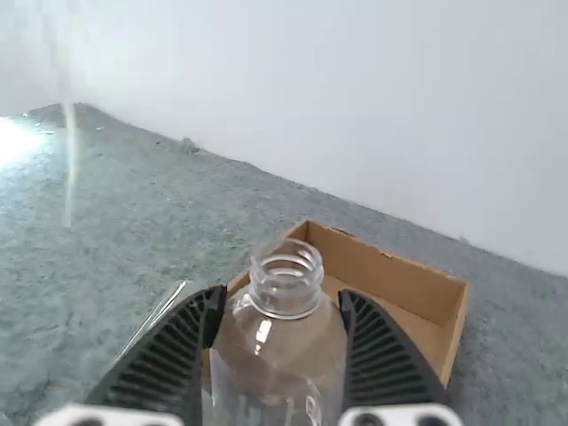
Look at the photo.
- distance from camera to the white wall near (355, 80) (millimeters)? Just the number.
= 484
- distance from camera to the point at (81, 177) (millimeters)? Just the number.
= 519
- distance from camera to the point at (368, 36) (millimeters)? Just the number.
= 457
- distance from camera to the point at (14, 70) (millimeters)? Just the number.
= 789
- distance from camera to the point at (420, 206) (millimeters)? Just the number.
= 512
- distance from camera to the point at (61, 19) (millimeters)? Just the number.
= 669
